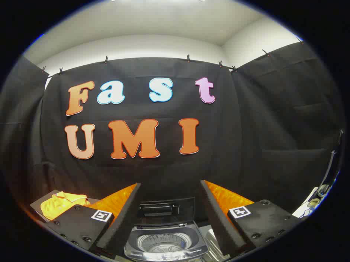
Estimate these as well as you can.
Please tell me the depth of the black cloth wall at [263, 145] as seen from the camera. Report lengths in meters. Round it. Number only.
0.86
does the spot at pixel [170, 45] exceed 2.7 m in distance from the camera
no
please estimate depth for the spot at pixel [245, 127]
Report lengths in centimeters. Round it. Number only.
104
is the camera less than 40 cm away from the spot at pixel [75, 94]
no
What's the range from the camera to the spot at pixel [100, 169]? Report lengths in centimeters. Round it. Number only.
80
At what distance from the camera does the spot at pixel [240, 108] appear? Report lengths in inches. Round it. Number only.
43
